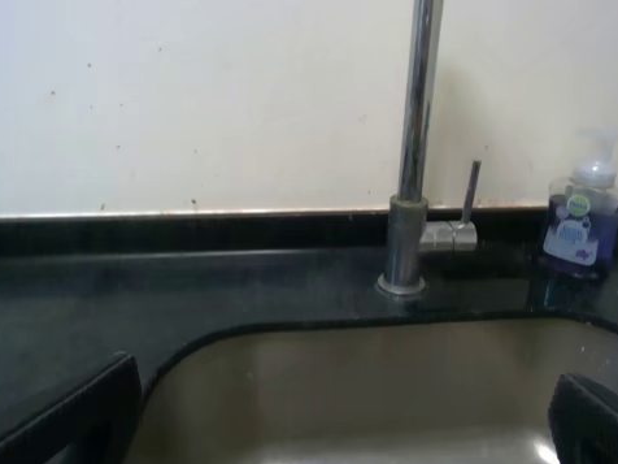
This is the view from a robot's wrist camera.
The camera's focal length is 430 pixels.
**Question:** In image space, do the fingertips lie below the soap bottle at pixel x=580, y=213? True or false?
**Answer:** true

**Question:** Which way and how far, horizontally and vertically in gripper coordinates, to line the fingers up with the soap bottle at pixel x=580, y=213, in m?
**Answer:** 0.25 m to the right, 0.12 m down

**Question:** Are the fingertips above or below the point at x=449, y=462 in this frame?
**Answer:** above

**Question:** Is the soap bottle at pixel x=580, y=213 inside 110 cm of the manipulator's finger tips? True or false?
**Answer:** true

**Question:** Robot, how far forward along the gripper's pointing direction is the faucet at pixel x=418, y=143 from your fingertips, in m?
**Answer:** roughly 0.31 m

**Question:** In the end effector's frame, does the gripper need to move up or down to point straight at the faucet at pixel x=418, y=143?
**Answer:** down

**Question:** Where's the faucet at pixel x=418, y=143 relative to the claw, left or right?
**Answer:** right

